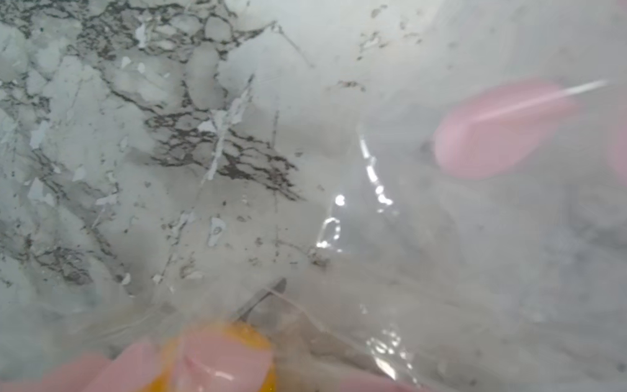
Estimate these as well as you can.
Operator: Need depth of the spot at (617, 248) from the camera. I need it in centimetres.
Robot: 10.8 centimetres.
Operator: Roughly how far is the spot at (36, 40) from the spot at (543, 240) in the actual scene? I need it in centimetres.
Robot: 21.3 centimetres.
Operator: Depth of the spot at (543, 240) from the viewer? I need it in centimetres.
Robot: 11.3 centimetres.
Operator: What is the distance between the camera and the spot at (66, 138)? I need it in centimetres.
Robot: 17.1 centimetres.
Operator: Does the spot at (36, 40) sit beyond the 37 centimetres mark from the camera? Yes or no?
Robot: No.
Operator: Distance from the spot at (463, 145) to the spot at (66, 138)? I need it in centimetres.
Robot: 15.6 centimetres.
